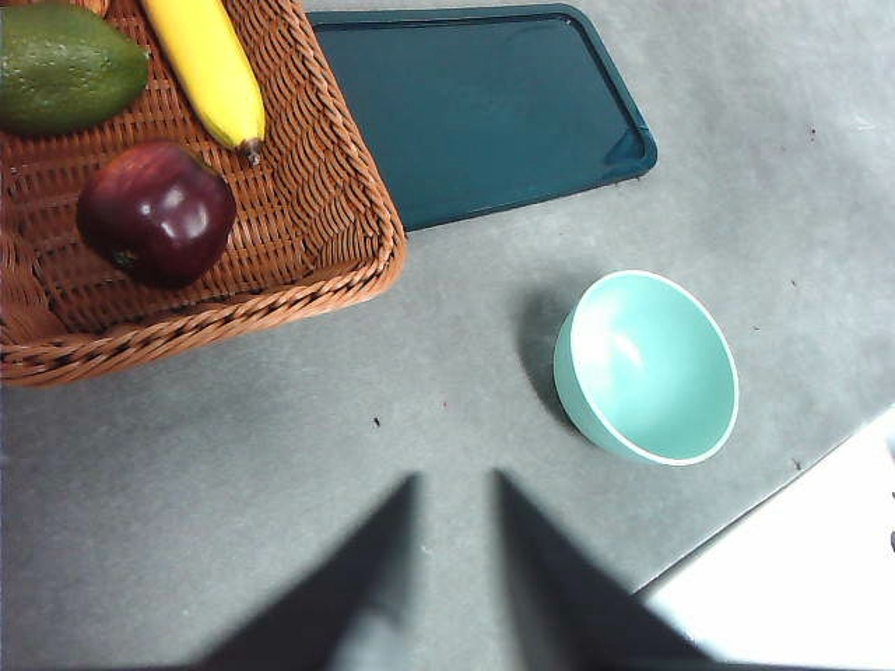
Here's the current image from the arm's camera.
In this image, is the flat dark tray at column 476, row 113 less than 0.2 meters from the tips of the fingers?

no

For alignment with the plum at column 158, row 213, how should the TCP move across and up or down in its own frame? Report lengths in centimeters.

13.0 centimeters to the left, 2.4 centimeters up

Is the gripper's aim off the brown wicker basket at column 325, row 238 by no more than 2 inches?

no

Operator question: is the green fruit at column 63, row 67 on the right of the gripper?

no

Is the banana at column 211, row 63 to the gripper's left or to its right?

left

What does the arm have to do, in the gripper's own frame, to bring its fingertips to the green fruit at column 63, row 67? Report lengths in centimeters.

18.1 centimeters to the left, 8.4 centimeters up, 20.9 centimeters forward

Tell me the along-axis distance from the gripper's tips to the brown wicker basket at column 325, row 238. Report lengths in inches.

9.6 inches

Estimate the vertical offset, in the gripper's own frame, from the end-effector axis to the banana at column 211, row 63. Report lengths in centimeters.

8.8 centimeters up

